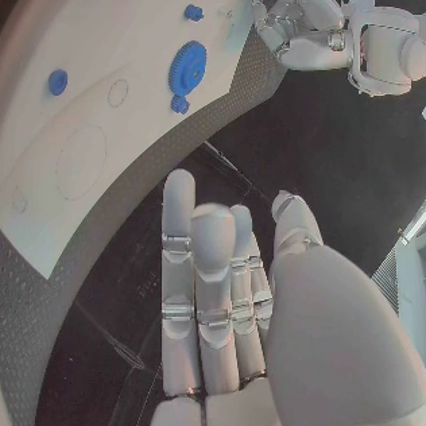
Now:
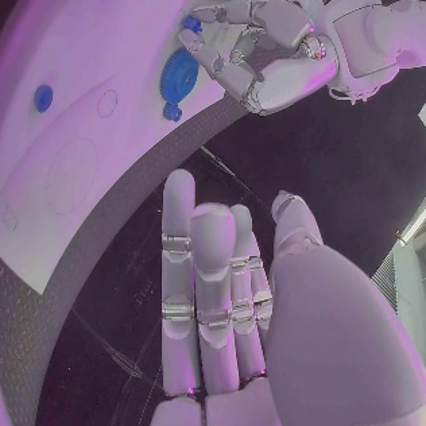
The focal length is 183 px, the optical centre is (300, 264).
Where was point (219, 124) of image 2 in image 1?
[224, 118]
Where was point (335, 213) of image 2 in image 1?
[337, 210]
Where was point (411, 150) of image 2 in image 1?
[414, 148]
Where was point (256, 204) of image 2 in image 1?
[259, 199]
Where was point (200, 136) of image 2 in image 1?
[205, 130]
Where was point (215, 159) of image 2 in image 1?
[218, 154]
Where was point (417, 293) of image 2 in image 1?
[418, 292]
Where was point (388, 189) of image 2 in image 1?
[391, 186]
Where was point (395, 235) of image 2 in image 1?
[397, 233]
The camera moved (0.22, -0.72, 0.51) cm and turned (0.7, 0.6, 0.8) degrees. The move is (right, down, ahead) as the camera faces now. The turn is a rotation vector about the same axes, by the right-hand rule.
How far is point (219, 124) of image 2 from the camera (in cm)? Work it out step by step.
In image 1: (224, 118)
Lens distortion: too large to triangulate
Estimated depth ≈ 35.2 cm
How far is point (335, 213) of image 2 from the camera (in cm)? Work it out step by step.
In image 1: (337, 210)
Lens distortion: too large to triangulate
Estimated depth ≈ 99.8 cm
